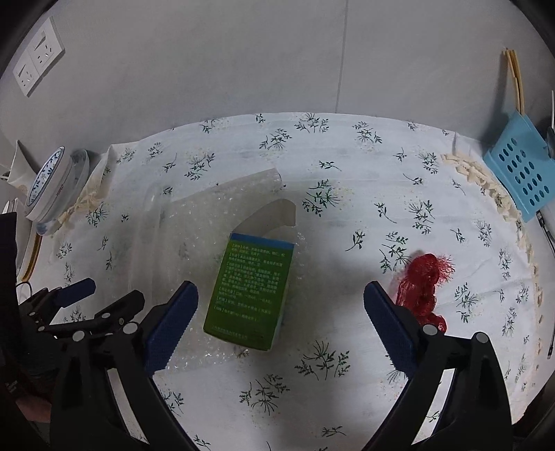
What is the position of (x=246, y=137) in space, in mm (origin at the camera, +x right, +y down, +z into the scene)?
(-49, -119, 269)

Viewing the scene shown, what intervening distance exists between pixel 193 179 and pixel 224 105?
12.0 centimetres

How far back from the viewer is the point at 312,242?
20.3 cm

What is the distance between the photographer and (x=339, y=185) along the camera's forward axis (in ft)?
0.753

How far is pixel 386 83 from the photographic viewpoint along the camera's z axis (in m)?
0.220

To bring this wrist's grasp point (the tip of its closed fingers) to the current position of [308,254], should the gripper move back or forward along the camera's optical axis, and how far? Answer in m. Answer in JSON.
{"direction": "forward", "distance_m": 0.069}

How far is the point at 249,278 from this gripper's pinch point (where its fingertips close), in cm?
2.4

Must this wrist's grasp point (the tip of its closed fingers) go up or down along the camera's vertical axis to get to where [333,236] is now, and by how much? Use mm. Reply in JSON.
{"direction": "up", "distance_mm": 26}

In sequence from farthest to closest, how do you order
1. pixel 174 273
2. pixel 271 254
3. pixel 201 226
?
pixel 201 226
pixel 174 273
pixel 271 254

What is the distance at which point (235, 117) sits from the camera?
0.282 meters

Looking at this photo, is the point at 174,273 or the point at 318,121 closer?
the point at 174,273

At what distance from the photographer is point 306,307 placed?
0.581ft

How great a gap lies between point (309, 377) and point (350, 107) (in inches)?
13.15

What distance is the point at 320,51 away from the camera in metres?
0.191

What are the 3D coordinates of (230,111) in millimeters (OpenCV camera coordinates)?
(-77, -168, 275)

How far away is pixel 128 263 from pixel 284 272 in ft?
0.644

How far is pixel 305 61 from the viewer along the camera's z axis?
0.671ft

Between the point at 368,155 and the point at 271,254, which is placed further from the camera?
the point at 368,155

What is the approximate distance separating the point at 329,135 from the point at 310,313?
8.71 inches

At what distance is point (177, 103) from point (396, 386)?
43.5cm

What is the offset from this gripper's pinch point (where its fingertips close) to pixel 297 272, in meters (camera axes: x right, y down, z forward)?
(0.013, 0.006, 0.062)

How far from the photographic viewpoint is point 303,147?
25.6 centimetres

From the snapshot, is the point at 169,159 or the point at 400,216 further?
the point at 169,159

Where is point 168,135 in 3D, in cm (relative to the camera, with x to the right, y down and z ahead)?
(-18.3, -14.6, 28.5)

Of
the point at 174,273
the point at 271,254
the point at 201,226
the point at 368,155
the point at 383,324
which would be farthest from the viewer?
the point at 368,155

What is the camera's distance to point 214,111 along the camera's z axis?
10.70 inches

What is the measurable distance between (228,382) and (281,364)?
5.3 cm
